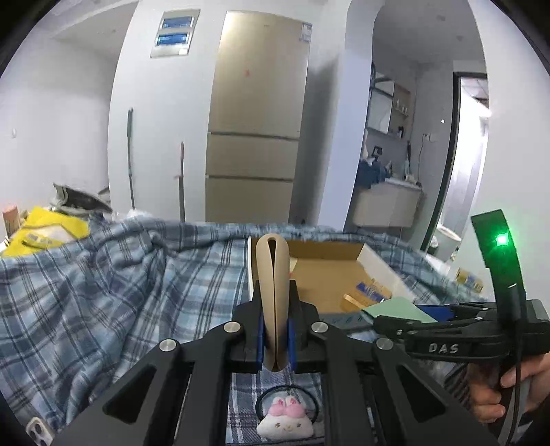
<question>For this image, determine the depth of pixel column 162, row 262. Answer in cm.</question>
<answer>~31.1 centimeters</answer>
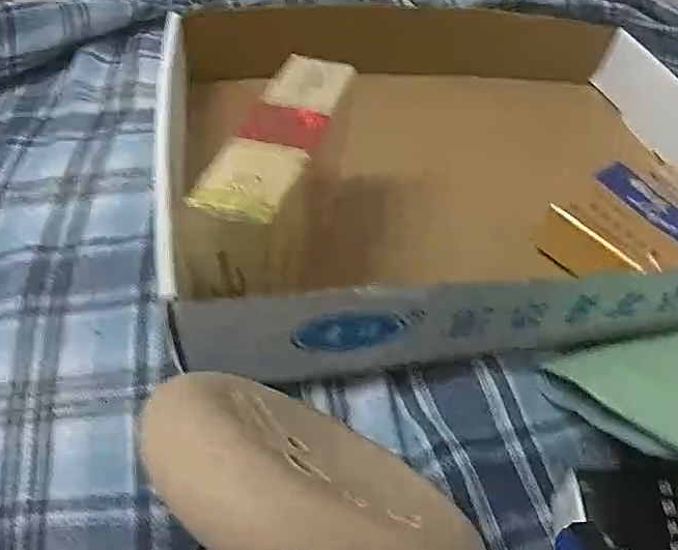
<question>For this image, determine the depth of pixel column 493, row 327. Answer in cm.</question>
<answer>~18.3 centimeters</answer>
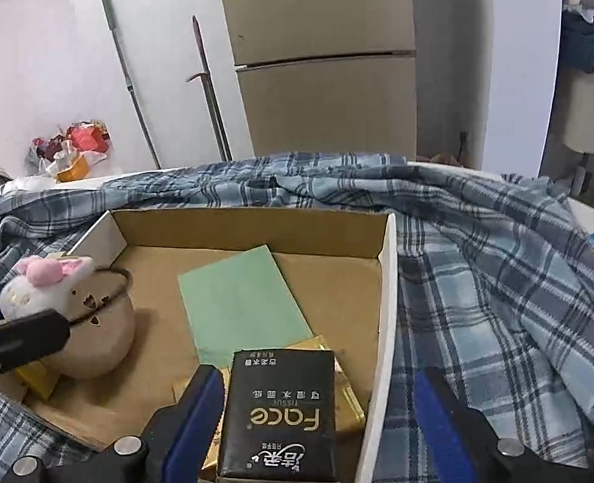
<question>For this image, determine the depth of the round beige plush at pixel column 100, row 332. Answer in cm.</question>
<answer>~20.8 centimeters</answer>
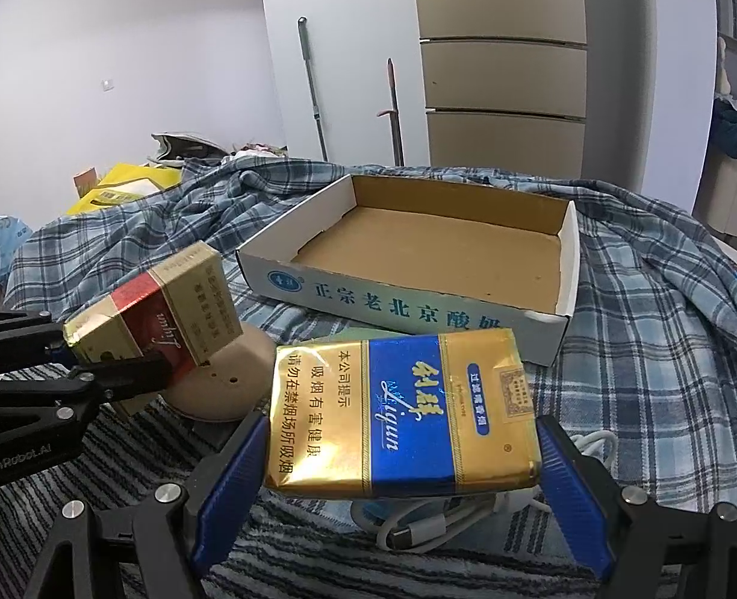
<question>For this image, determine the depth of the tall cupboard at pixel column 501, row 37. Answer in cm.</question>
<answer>~85.6 centimeters</answer>
